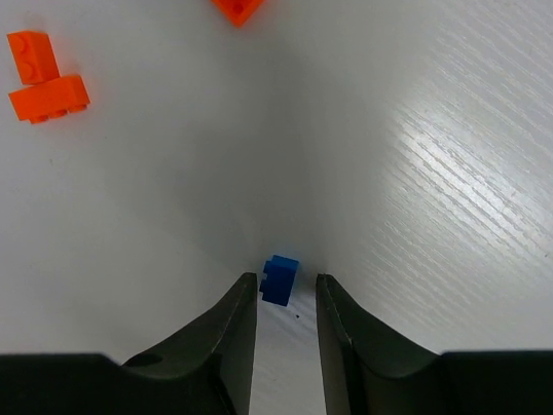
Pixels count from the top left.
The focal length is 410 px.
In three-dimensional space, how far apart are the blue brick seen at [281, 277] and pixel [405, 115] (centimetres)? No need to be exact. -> 7cm
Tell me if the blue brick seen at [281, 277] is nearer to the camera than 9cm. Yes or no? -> no
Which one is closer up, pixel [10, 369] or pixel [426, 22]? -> pixel [10, 369]
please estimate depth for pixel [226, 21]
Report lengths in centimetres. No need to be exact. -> 13cm
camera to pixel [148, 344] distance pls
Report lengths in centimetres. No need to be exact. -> 17cm
